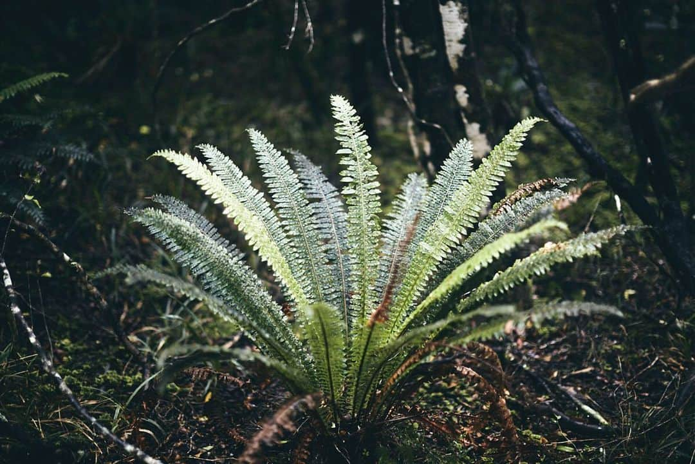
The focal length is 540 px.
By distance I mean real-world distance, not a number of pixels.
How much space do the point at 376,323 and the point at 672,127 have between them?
9.98 ft

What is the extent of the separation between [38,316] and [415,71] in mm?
2016

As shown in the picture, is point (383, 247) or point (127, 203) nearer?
point (383, 247)

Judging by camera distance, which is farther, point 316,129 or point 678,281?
point 316,129

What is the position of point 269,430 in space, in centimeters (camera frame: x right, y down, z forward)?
(-19, 48, 129)

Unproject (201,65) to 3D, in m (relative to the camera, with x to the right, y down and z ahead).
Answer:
(-1.22, -1.38, 4.47)

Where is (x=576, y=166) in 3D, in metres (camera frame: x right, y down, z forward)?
(1.48, -0.42, 3.46)

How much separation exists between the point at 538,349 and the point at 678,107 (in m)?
1.82

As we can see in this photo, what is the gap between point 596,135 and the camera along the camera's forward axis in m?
3.62

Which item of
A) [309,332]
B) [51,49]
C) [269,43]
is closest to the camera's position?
[309,332]

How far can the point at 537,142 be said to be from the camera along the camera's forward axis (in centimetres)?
373

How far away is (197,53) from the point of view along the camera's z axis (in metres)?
4.59

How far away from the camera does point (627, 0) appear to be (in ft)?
7.34

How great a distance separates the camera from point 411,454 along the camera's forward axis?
1.62m

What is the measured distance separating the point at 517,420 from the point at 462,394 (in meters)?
0.24

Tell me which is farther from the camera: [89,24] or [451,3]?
[89,24]

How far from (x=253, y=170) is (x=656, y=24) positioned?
257 centimetres

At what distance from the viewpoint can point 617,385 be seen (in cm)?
219

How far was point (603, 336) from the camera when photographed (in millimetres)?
2408

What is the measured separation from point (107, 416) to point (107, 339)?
19.4 inches

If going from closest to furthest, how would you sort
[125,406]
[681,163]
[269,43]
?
[125,406] < [681,163] < [269,43]

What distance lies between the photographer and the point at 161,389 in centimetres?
127

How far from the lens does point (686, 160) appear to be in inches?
114
